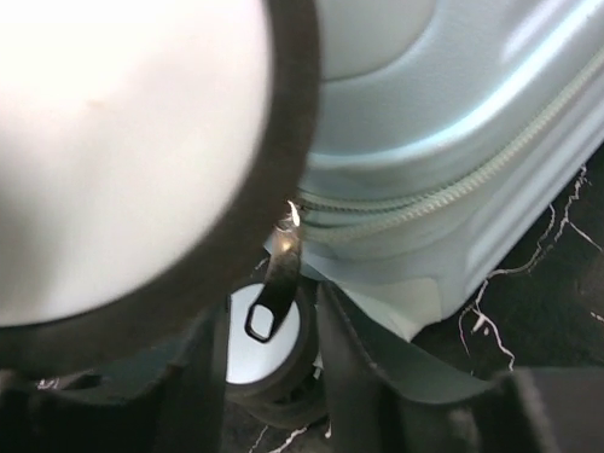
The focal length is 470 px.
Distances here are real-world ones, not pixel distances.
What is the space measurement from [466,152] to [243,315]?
0.390 ft

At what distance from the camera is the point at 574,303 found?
21.1 cm

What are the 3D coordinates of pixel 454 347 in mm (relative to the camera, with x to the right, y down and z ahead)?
(69, 54, 216)

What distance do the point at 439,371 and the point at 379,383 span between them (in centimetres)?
1.6

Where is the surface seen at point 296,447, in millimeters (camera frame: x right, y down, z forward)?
(-3, 100, 212)

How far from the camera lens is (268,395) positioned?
182 mm

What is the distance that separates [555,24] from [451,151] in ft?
0.148

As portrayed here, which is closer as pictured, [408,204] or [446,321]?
[408,204]

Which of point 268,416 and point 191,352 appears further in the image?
point 268,416

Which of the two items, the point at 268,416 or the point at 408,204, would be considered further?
the point at 268,416

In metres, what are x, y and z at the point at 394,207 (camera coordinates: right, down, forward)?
(0.023, -0.005, 0.123)

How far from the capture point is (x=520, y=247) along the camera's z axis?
231mm

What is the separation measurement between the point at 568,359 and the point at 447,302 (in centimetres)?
6.0

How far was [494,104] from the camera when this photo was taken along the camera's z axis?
11.2cm

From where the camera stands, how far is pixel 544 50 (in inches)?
4.73

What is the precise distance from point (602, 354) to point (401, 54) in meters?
0.171

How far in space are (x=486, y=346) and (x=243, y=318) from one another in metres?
0.108

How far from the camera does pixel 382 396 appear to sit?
6.3cm

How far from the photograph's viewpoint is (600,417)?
0.032 m

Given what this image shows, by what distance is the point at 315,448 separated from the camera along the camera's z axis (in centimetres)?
21.0

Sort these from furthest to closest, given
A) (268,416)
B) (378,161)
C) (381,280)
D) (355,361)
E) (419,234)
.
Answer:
(268,416)
(381,280)
(419,234)
(378,161)
(355,361)

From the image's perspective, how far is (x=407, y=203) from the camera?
0.400 ft

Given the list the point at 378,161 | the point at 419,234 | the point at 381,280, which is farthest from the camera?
the point at 381,280
